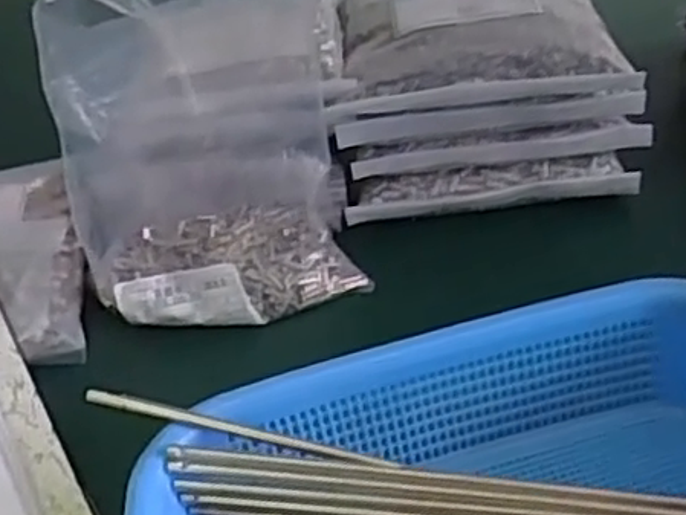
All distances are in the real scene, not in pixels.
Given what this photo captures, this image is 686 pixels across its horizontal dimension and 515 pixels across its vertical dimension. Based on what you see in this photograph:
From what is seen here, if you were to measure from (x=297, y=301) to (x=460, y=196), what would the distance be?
0.432 feet

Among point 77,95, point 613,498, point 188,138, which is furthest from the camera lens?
point 188,138

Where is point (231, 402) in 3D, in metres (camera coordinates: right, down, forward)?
(-0.052, 0.068, 0.450)

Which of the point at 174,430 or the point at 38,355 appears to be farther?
the point at 38,355

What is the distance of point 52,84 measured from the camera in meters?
0.50

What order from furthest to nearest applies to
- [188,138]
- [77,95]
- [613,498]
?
[188,138] → [77,95] → [613,498]

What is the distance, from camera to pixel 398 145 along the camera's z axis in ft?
1.99

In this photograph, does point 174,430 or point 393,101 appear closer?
point 174,430

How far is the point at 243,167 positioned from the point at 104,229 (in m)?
0.11

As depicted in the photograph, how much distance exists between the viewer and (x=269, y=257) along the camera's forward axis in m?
0.58

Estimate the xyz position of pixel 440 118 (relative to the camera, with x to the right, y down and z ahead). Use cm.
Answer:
(6.1, -8.6, 58.3)

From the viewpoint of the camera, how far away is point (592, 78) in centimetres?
56.0

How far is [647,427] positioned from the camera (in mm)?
464

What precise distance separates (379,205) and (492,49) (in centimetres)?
12.6

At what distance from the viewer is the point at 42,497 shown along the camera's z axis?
47.6 cm

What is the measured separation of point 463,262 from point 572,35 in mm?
172

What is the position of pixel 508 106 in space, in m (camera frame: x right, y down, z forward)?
(0.103, -0.094, 0.580)

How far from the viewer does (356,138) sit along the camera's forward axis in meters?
0.59

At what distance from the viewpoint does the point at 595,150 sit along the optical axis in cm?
58.9

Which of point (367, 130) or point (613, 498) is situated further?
point (367, 130)

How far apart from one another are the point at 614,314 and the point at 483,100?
18.2 centimetres

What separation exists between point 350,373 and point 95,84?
0.21 meters

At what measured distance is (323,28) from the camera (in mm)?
641
